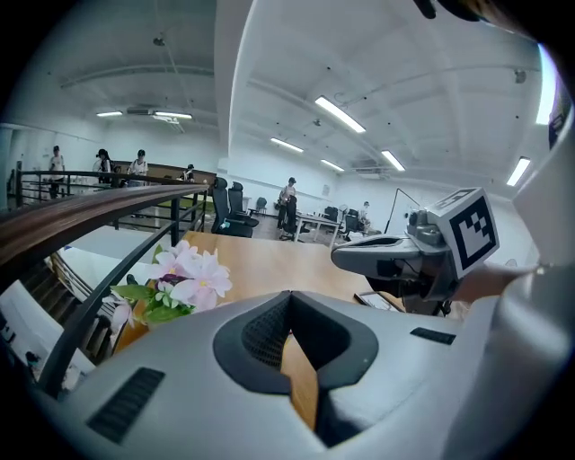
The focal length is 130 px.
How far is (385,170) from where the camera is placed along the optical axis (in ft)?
14.857

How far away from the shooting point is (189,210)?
3.483 feet

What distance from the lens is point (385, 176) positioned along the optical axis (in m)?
4.583

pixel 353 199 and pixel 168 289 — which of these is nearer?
pixel 168 289

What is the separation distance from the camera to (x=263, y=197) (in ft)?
18.123

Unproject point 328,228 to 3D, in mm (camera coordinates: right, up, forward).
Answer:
(1550, -30, 5115)

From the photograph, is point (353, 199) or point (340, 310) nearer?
point (340, 310)

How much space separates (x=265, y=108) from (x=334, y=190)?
4.711 meters

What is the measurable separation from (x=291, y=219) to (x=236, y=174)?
3.430 metres

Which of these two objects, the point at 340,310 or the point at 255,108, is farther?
the point at 255,108

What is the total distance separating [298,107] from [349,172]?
4218 millimetres

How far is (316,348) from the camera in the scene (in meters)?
0.072

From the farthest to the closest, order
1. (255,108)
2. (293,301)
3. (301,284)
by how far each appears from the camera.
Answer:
1. (255,108)
2. (301,284)
3. (293,301)

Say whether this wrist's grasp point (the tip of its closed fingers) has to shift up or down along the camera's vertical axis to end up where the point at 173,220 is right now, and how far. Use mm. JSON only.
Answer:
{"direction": "up", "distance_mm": 100}

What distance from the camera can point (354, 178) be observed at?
5802mm

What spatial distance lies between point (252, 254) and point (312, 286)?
314 mm

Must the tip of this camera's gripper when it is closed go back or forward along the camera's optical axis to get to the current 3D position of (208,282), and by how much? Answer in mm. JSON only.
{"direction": "forward", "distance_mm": 44}

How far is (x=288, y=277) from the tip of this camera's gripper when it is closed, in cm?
43.7

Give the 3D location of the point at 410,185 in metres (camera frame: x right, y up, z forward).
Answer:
(4.646, 1.619, 4.018)

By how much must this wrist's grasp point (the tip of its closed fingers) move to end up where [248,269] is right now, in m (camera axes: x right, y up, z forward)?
(-0.163, -0.108, 0.396)

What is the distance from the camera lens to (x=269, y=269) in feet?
1.793

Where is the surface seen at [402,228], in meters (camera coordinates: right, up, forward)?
(2.249, -0.016, 2.223)

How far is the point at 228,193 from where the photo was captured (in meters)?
2.369

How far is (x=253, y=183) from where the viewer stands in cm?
525.9

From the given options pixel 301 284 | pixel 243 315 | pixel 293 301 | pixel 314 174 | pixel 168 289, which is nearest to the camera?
pixel 243 315

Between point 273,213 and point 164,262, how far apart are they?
5.699 meters

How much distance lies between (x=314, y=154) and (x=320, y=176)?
1121mm
